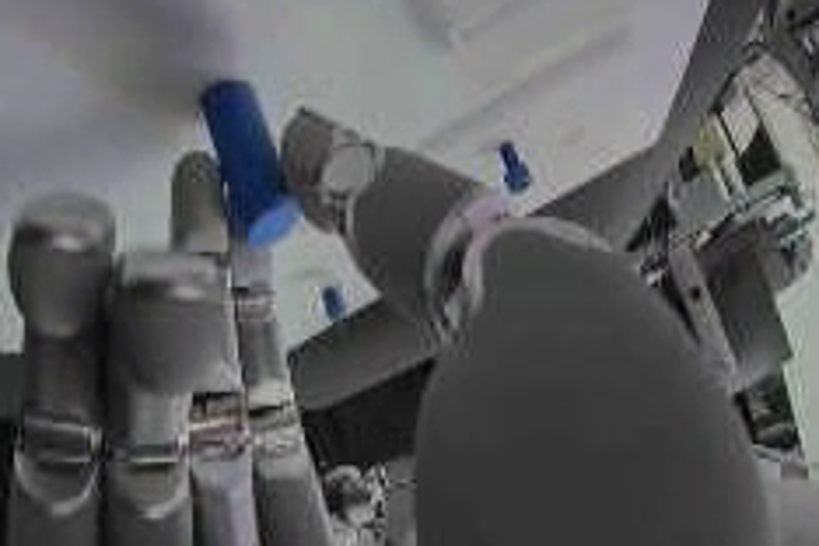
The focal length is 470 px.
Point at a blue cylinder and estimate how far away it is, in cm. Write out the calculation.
Pixel: (257, 197)
Edges: (218, 82), (273, 240)
Apparent size = sqrt((273 - 218)**2 + (240 - 82)**2) = 167 px
Actual size ~ 4.0 cm
Depth = focal length * actual size / apparent size = 470 * 4.0 / 167 = 11.3 cm
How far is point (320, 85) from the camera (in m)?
0.152
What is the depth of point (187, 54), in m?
0.118
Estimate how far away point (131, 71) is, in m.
0.113
